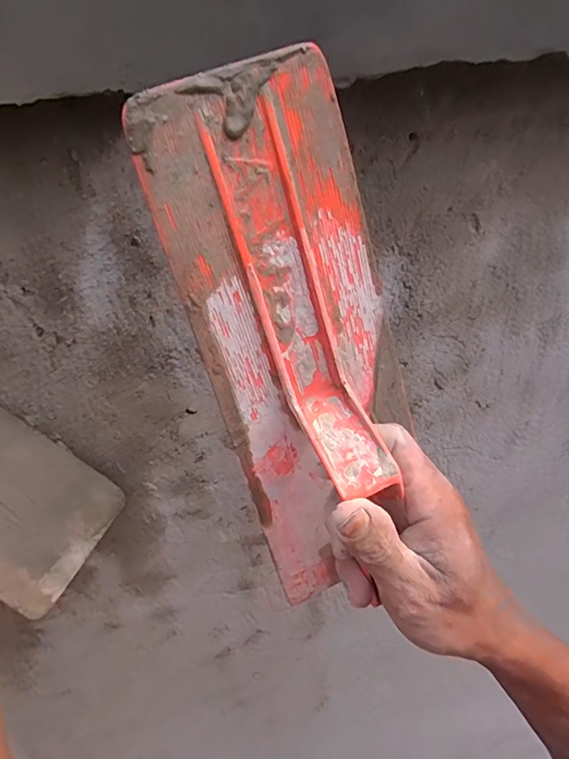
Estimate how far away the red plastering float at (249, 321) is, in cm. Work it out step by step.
Edge pixels: (164, 84), (330, 587)
Real span ≈ 25.8 cm
Span in pixels = √((330 - 164)² + (587 - 84)²) = 530 px
Focal length ≈ 470 px
Distance from the camera = focal length × real span / span in pixels = 470 × 25.8 / 530 = 22.9 cm
